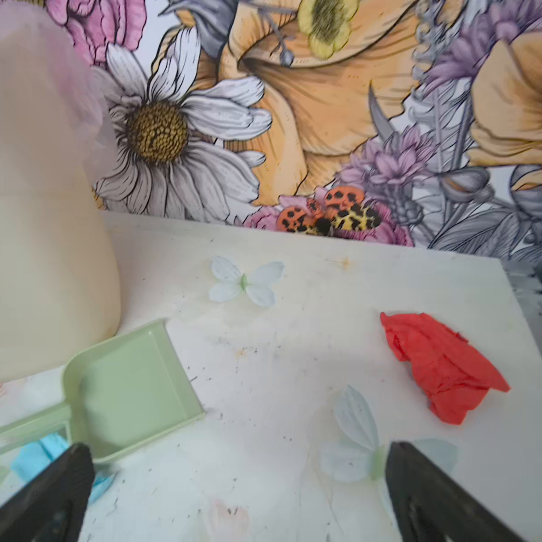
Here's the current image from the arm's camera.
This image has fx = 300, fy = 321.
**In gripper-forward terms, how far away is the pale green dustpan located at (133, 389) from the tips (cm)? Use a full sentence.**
The pale green dustpan located at (133, 389) lies ahead of the gripper tips, along the gripper axis, by 18.0 centimetres.

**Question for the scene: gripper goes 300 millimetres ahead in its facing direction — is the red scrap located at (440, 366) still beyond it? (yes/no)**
no

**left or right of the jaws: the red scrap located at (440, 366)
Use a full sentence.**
From the hand's current position, the red scrap located at (440, 366) is to the right.

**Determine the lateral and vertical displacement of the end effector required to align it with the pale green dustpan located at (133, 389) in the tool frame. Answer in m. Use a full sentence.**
The in-plane displacement from the gripper axis to the pale green dustpan located at (133, 389) amounts to 0.109 metres to the left and 0.146 metres down.

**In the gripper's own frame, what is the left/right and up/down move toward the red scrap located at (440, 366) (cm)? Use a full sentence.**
To center the red scrap located at (440, 366) on the tool axis, the gripper moves 20.0 centimetres to the right and 11.1 centimetres down.

